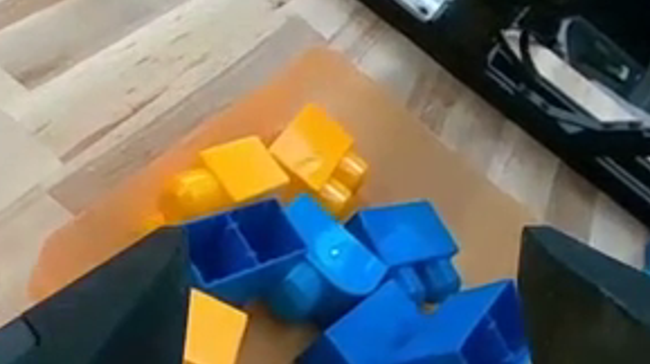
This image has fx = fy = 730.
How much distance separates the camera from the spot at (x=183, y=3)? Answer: ~52 centimetres
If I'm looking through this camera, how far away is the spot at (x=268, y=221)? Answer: ~35 centimetres
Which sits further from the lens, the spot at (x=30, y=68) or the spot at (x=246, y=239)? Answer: the spot at (x=30, y=68)
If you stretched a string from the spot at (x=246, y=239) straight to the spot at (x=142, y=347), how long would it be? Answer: ~25 centimetres
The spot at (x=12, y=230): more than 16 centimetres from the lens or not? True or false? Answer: true
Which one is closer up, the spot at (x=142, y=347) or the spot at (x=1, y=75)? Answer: the spot at (x=142, y=347)
